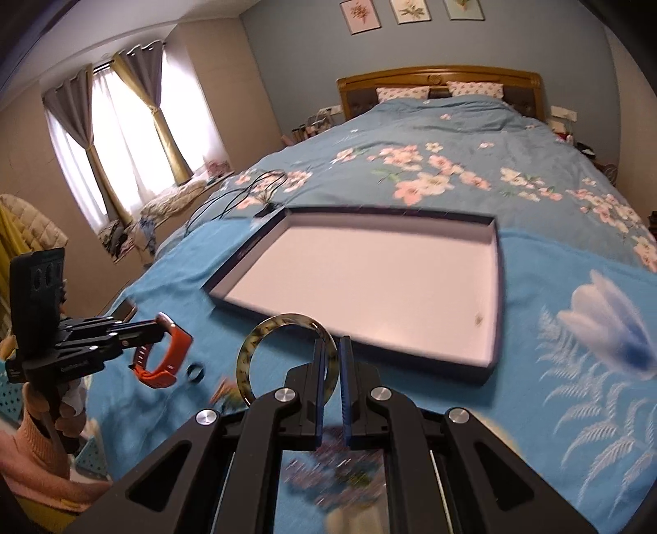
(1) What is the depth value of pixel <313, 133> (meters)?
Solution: 2.213 m.
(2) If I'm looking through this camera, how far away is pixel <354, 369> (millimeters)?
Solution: 92 mm.
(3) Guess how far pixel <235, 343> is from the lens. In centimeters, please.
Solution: 23.8 cm.
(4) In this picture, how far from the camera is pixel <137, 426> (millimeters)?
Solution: 177 mm.
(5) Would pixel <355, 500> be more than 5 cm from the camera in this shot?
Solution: Yep.
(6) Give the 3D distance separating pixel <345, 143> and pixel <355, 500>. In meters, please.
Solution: 1.114 m.
